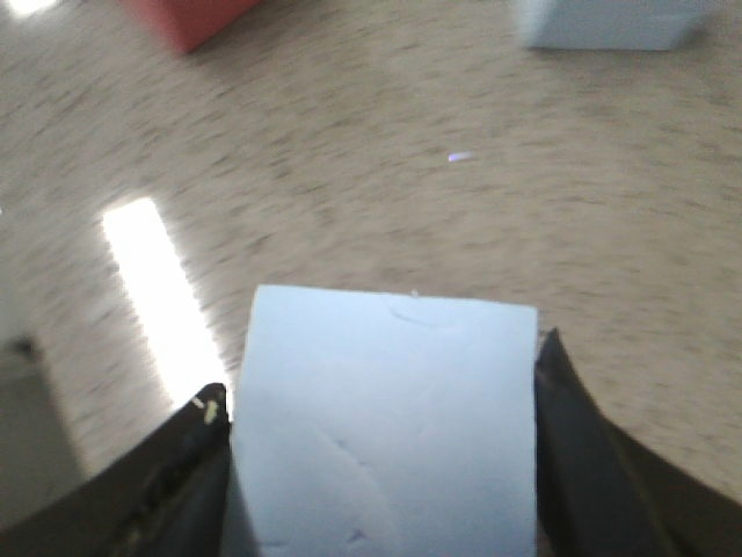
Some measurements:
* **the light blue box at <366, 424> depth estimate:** 4.4 inches
